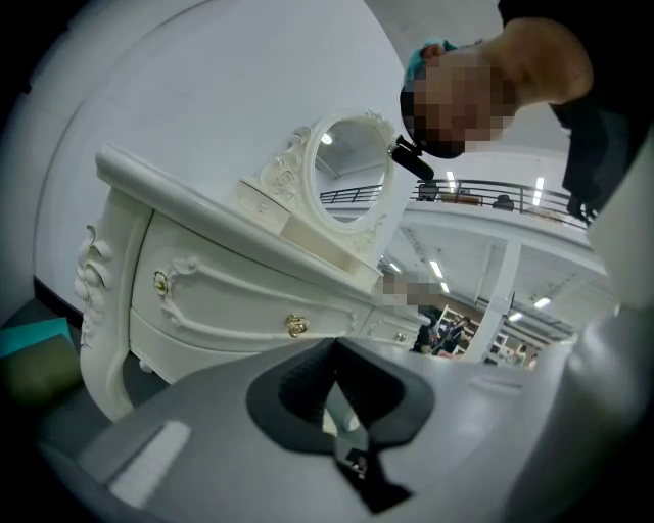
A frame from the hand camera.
Determine the distance from the spot at pixel (451, 249) to the spot at pixel (372, 127).
A) 697.5 centimeters
B) 368.6 centimeters
C) 194.8 centimeters
Answer: B
Please identify which of the spot at pixel (308, 296) and the spot at pixel (282, 207) is nearest the camera.
A) the spot at pixel (308, 296)
B) the spot at pixel (282, 207)
Answer: A
How far away does the spot at pixel (235, 276) sit from the point where this was shot?
A) 7.1 centimeters
B) 13.5 centimeters
Answer: B
